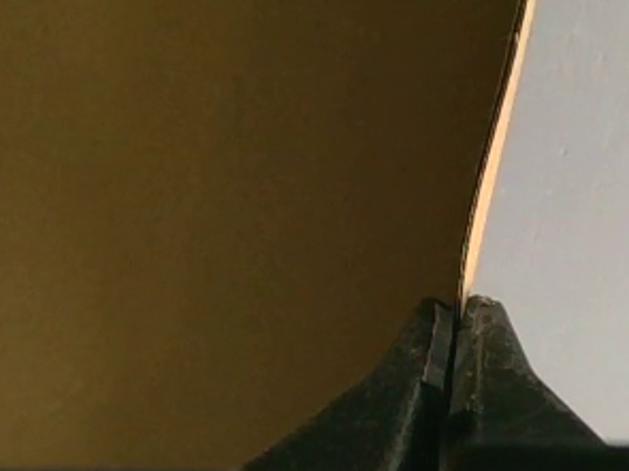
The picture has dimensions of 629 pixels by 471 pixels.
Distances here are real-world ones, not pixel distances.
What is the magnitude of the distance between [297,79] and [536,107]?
0.447 meters

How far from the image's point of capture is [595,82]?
57.0cm

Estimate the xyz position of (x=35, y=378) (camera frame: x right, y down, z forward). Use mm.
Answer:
(-53, 28, 195)

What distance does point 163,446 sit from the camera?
187 mm

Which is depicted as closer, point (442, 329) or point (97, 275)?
point (442, 329)

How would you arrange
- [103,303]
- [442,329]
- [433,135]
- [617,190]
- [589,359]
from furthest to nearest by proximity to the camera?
[589,359], [617,190], [103,303], [433,135], [442,329]

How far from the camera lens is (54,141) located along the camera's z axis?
191mm

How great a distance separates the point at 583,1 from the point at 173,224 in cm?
44.9

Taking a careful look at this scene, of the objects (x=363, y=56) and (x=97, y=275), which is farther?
(x=97, y=275)

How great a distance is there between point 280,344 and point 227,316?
0.012m

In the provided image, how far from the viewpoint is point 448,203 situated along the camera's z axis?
0.163 m

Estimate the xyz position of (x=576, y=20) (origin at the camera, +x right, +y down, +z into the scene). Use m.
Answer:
(0.166, -0.137, 0.565)

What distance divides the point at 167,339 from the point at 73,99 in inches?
1.96

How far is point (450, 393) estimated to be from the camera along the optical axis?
10.2cm

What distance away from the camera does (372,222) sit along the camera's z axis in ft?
0.553

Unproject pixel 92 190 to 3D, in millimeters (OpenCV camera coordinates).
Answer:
(-41, -9, 189)

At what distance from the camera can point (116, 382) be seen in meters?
0.190

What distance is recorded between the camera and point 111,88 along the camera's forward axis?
0.186m

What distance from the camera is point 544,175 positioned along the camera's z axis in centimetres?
60.1

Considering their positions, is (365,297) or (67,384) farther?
(67,384)

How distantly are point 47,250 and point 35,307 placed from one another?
0.012 meters

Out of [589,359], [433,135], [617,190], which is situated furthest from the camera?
[589,359]
